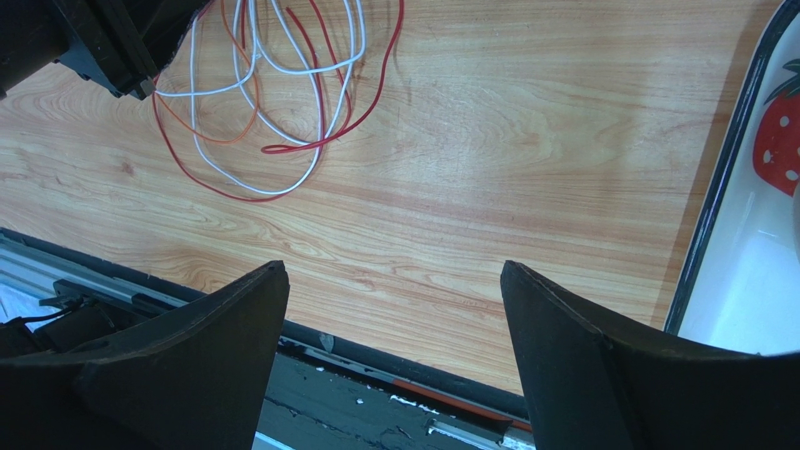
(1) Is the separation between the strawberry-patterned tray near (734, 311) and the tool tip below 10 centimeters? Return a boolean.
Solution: False
